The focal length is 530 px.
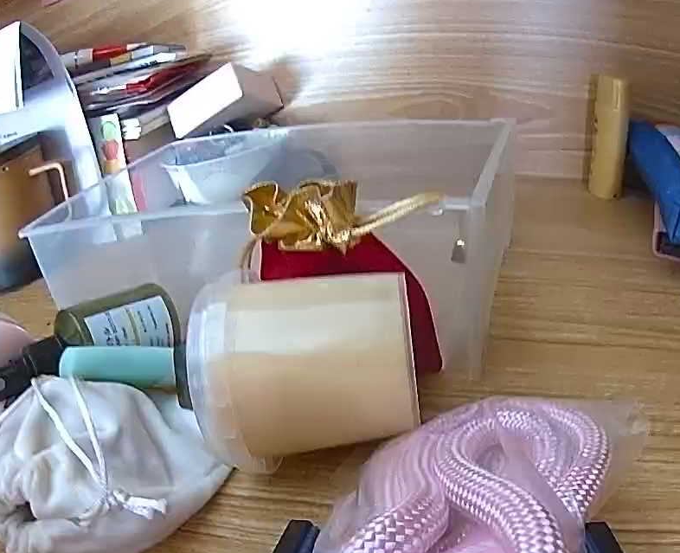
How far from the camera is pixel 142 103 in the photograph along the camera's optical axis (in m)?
0.402

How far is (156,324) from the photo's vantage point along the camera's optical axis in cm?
23.3

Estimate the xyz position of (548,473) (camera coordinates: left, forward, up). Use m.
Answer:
(-0.047, 0.108, -0.044)

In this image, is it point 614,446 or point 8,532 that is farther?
point 8,532

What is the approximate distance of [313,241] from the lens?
0.609 feet

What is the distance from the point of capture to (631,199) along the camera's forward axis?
389mm

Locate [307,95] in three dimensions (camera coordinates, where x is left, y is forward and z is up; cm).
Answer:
(3.4, 47.1, 16.6)

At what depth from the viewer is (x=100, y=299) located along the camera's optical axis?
9.03 inches

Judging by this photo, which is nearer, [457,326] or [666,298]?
[457,326]

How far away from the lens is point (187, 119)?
42.9 cm

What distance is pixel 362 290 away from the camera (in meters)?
0.168

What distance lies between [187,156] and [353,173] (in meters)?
0.137

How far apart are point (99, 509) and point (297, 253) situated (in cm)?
10.6

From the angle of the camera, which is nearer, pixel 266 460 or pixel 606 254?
pixel 266 460

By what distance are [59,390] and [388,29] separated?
382 millimetres

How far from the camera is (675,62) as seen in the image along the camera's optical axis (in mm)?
358

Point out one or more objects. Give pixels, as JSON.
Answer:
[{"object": "clear bin", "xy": [471, 243]}]

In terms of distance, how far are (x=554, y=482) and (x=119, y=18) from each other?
0.566m
